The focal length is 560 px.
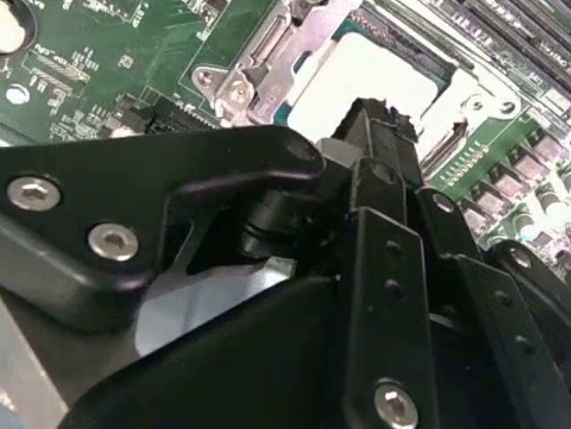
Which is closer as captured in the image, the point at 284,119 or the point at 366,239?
the point at 366,239

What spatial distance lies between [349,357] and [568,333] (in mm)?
53

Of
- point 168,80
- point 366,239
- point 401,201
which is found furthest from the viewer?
point 168,80

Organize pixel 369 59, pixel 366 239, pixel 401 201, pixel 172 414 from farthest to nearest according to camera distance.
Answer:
pixel 369 59
pixel 401 201
pixel 366 239
pixel 172 414

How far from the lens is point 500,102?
19.2 cm

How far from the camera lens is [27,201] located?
7.3 cm

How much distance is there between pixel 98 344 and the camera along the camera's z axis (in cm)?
7.2

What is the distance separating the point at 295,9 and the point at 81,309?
0.134 m

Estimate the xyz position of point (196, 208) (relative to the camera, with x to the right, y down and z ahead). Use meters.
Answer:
(-0.014, -0.001, 0.093)

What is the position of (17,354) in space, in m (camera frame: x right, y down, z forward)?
(-0.032, 0.016, 0.071)

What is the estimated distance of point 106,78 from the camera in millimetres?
202

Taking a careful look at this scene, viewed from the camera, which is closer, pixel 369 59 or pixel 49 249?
pixel 49 249

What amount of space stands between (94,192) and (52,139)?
0.157m

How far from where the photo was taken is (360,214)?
0.318ft

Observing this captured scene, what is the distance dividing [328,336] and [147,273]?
0.084 feet

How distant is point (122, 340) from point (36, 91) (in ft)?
0.533

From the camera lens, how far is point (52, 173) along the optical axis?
7.8cm

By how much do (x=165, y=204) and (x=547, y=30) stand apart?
0.151 m

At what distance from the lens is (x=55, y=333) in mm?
71

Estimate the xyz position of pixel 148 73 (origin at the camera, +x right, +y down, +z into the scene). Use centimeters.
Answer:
(-4.8, -5.0, 19.9)

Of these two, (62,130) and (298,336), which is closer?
(298,336)

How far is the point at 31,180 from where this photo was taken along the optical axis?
76mm

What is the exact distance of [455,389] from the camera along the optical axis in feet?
0.258
